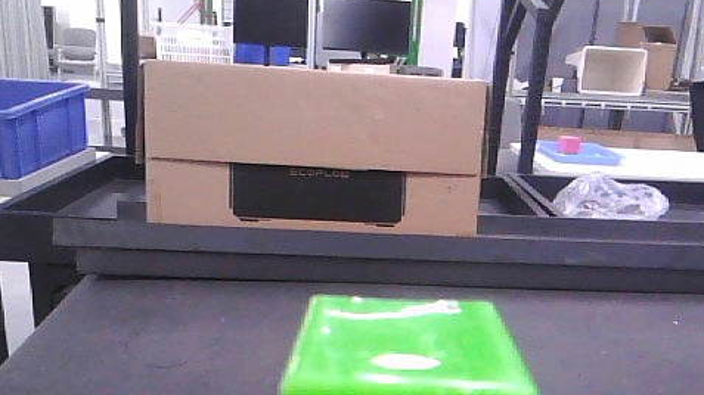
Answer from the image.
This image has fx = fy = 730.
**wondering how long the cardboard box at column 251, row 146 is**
45 centimetres.

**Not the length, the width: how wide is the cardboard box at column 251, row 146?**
21 centimetres.

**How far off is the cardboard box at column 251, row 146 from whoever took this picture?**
97 centimetres.

